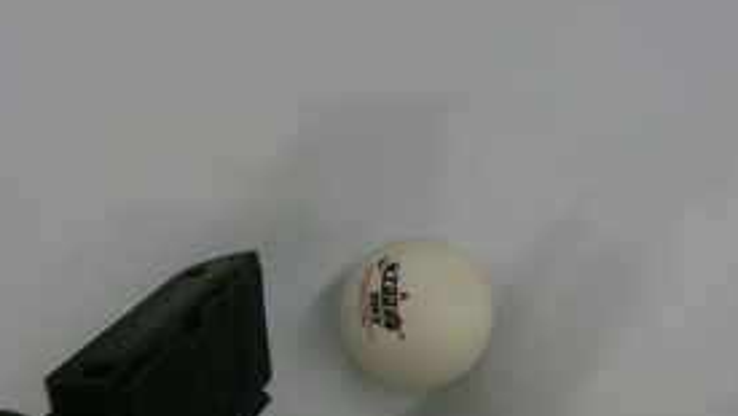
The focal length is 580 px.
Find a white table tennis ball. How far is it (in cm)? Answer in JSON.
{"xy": [417, 301], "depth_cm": 13.9}
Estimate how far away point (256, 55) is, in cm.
20.0
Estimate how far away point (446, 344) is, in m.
0.142
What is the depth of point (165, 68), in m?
0.196
